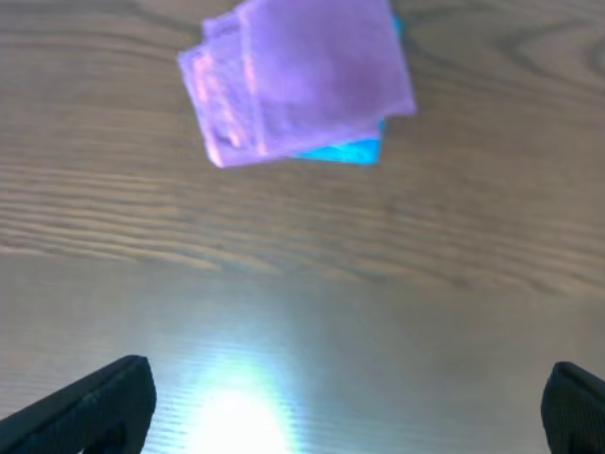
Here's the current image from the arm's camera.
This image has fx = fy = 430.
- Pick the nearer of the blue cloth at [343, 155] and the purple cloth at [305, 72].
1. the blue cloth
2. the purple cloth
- 2.
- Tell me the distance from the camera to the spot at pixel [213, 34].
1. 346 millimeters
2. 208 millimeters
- 1.
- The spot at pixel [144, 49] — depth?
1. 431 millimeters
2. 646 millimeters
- 1.
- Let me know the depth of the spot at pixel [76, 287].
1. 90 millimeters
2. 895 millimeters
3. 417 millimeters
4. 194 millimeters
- 3.
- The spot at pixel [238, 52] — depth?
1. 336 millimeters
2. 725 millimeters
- 1.
